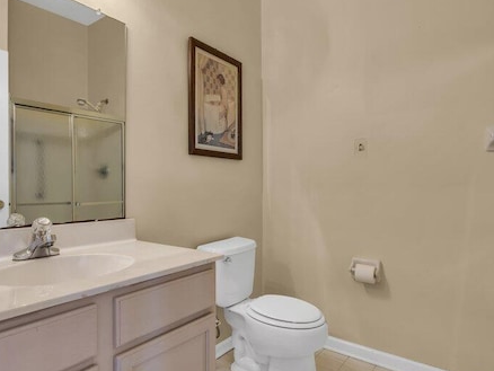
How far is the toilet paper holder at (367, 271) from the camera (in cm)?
187.7
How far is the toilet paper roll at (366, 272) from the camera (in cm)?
185.4
